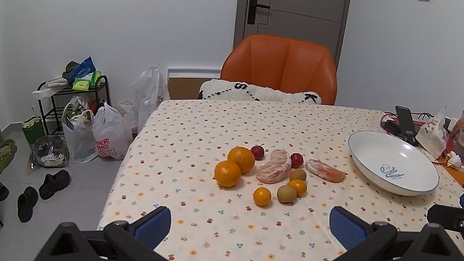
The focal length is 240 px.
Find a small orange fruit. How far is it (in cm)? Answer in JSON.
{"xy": [227, 172], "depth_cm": 33.9}
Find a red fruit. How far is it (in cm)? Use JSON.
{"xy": [296, 157], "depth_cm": 40.8}
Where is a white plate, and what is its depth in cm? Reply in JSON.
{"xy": [391, 163], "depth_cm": 45.1}
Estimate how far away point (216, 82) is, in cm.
93.3
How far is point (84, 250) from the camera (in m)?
0.062
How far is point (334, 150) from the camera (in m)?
0.480
